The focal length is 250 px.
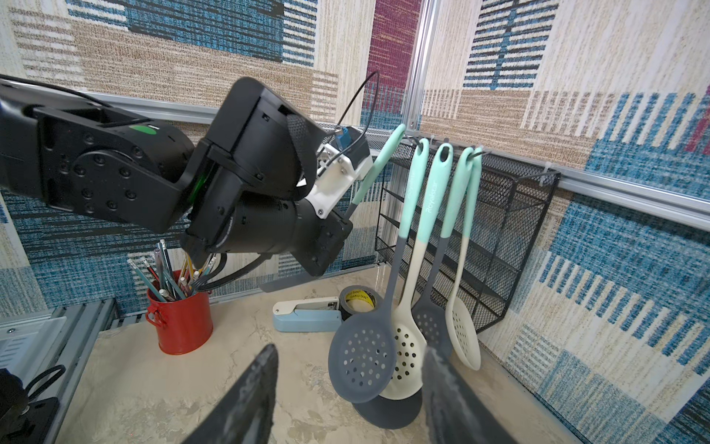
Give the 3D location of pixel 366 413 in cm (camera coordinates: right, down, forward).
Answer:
(2.6, 29.9, 41.4)

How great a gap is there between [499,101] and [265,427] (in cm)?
61.5

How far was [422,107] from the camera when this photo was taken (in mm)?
696

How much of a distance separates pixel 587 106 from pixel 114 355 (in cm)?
89.4

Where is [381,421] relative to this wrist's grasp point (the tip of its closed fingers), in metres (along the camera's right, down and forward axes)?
(0.048, 0.255, 0.310)

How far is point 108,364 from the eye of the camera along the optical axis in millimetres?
434

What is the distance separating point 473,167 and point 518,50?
34.6 cm

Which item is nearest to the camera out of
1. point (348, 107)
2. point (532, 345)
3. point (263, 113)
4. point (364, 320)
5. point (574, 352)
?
point (263, 113)

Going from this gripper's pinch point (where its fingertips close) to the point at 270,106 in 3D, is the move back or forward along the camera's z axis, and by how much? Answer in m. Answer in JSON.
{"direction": "forward", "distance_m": 0.070}

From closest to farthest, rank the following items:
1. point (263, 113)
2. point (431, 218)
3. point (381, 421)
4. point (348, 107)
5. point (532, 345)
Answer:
point (263, 113) → point (431, 218) → point (381, 421) → point (532, 345) → point (348, 107)

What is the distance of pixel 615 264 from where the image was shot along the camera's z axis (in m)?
0.388

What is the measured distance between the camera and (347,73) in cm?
60.8

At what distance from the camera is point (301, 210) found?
24.5 centimetres

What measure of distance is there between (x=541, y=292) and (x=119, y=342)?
813mm

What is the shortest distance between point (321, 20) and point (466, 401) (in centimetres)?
65.7

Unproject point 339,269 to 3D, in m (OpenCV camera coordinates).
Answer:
(-0.038, 0.157, 0.847)

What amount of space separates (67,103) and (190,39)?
0.395 m

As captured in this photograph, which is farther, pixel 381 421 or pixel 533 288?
pixel 533 288

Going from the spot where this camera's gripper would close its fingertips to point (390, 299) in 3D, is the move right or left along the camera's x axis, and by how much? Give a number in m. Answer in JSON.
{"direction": "right", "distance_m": 0.053}

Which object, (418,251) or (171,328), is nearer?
(418,251)

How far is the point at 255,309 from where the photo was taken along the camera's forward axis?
583mm

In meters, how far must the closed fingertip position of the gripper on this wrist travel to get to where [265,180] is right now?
0.129

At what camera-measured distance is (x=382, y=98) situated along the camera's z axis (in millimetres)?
678

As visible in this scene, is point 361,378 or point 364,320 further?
point 364,320

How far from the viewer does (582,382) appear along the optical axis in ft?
1.424

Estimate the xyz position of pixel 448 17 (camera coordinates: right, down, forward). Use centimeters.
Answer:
(23.3, -45.3, 59.8)

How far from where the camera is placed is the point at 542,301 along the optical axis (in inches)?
18.97
